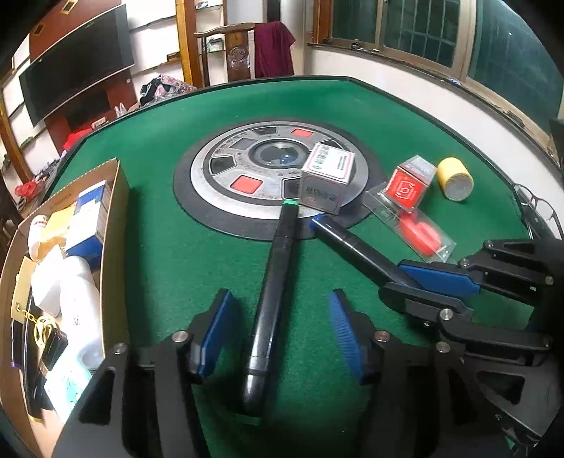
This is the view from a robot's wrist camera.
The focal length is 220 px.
What depth would a depth sensor at the camera report for point 334,160?

That's 15.7 cm.

Given 30 cm, is point 185,100 nearer the camera than that?

no

Estimate depth: point 363,303.

I'd estimate 12.6 cm.

Report the point-to-point distance between point 430,207 and point 399,345.

I'd say 17.1 cm.

